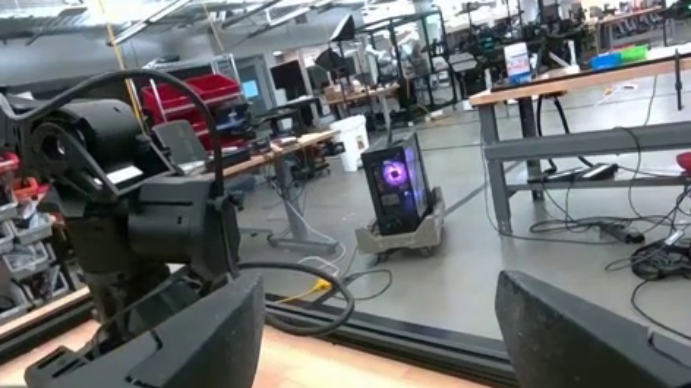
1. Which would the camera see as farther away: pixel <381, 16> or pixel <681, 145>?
pixel <381, 16>
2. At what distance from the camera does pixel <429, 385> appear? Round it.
38 centimeters
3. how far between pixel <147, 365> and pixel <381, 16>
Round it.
533 centimeters
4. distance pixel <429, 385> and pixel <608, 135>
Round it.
208 centimeters
